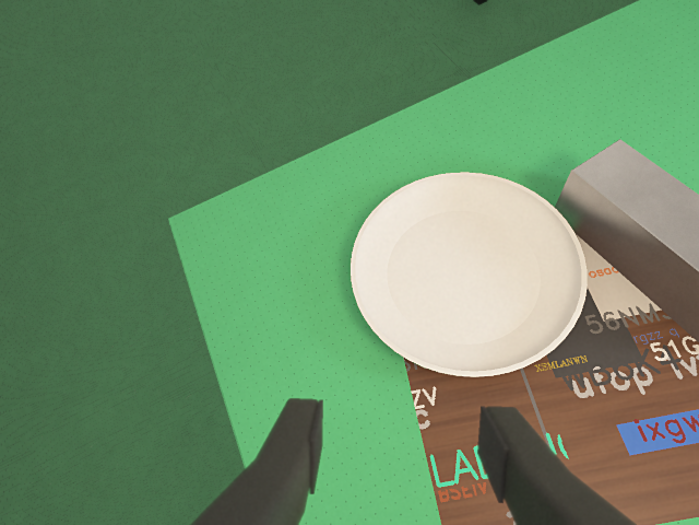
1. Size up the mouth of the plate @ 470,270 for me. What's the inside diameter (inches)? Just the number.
8
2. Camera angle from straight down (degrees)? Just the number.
29
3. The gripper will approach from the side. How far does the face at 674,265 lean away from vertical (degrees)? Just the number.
0
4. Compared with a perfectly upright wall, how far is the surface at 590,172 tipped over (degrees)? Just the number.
90
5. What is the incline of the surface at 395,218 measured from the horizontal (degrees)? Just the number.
27
